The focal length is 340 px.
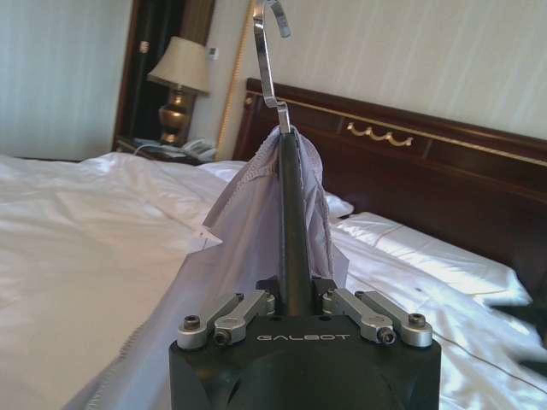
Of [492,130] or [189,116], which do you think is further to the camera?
[189,116]

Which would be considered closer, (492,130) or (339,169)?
(492,130)

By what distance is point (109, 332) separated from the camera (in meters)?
0.55

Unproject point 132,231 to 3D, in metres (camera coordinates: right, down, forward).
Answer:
(-0.390, 0.060, 0.920)

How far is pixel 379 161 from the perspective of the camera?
5.718 ft

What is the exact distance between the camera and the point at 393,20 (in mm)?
1708

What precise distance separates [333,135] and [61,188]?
134.3cm

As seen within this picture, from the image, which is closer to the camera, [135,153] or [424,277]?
[424,277]

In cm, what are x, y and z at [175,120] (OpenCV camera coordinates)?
(-71.8, -63.7, 242.1)

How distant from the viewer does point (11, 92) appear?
274.0 cm

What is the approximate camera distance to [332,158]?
1.90m

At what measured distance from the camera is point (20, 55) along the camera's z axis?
8.828 feet

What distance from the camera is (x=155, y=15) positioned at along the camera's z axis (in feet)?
10.53

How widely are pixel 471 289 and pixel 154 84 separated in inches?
132.77

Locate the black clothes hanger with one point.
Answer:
(291, 206)

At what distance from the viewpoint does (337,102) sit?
185.5 cm

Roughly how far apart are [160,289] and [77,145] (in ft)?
10.43

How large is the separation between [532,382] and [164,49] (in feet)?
12.28
